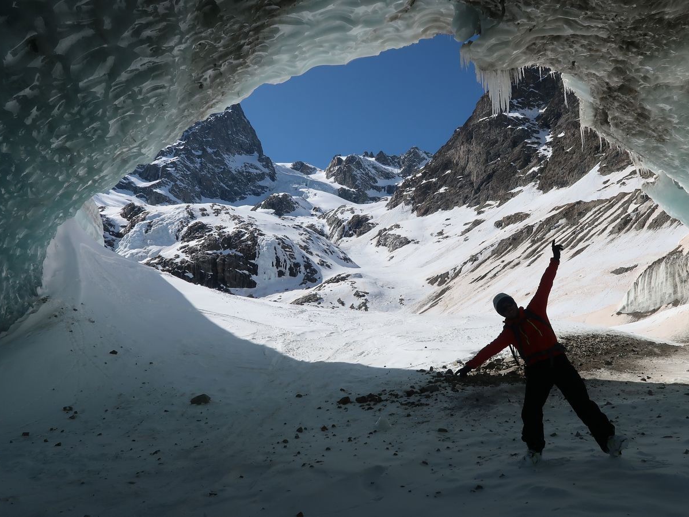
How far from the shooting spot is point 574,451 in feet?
14.1

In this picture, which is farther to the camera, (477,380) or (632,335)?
(632,335)

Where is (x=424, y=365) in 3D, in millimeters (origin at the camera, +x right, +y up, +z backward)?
(1970, -2595, -10087)

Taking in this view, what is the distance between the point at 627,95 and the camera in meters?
9.39

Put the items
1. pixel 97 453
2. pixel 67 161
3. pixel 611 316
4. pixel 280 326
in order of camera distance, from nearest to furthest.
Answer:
pixel 97 453 < pixel 67 161 < pixel 280 326 < pixel 611 316

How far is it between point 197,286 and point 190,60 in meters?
17.1

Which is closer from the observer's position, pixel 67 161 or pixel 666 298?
pixel 67 161

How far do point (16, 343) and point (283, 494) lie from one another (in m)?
8.57

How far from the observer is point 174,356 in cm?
1155

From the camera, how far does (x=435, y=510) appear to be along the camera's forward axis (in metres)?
3.54

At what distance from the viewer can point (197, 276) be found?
251 feet

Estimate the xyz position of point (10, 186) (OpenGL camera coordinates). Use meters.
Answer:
(-5.45, 1.18, -7.65)

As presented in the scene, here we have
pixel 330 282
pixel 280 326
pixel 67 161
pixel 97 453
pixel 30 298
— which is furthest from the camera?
pixel 330 282

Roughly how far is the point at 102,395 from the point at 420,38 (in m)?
10.0

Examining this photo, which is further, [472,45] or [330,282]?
[330,282]

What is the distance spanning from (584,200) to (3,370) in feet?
209

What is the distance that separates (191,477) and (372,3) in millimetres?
8325

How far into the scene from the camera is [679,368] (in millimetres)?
8344

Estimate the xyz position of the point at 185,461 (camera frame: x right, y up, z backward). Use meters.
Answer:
(-2.02, -2.63, -5.76)

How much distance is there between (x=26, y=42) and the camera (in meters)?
5.75

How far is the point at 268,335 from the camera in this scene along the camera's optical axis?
14881 mm

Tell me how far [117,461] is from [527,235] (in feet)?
180

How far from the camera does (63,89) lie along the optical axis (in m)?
6.66
